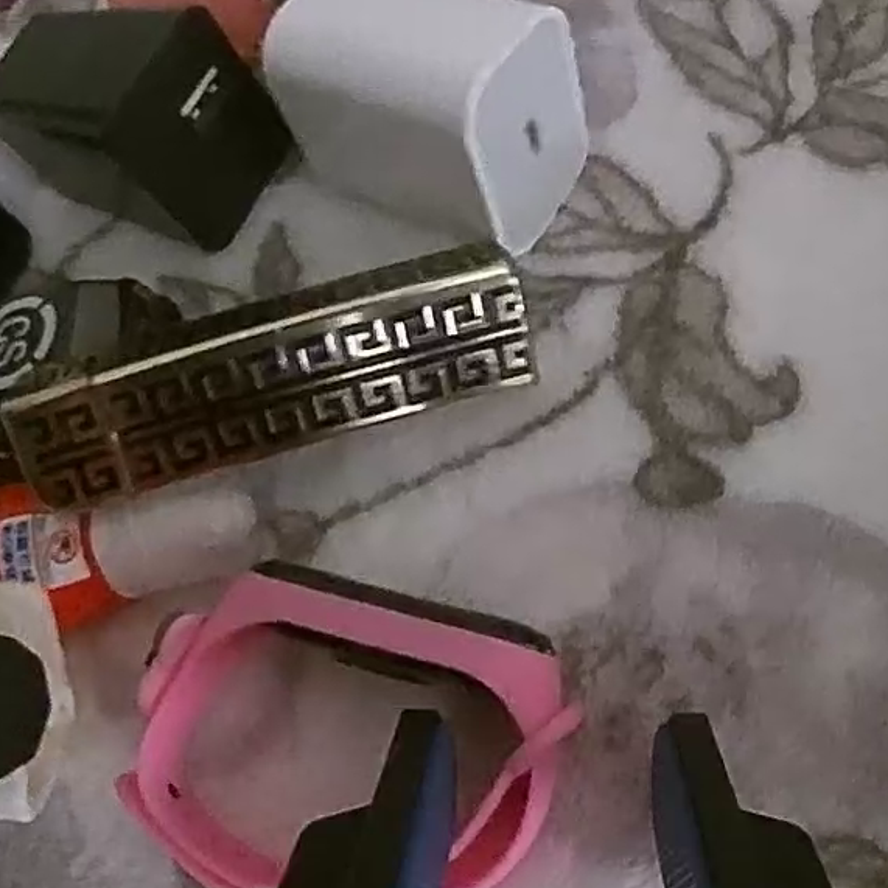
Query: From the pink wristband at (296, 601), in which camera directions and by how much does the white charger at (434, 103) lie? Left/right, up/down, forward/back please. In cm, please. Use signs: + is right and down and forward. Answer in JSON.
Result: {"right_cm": 1.9, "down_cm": -6.9, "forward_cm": -0.4}
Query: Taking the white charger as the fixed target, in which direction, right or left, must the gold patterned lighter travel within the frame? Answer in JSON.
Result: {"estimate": "right"}
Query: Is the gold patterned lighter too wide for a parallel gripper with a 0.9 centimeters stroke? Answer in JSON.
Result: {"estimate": true}
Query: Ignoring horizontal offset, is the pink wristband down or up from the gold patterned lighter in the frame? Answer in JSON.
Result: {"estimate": "down"}
